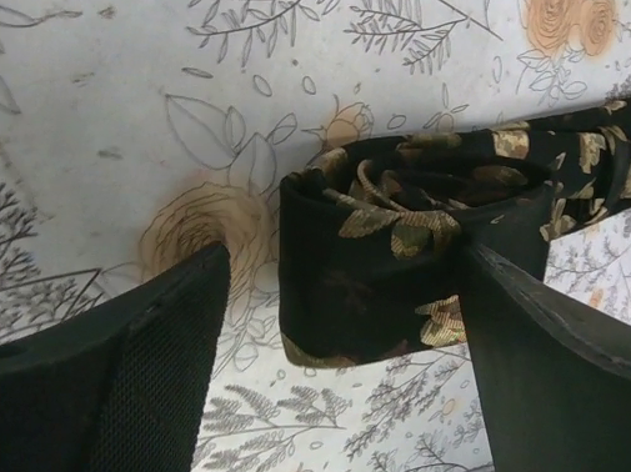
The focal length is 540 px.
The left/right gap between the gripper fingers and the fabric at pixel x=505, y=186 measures 5.0 centimeters right.
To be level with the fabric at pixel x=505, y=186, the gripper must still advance 2.6 centimeters.
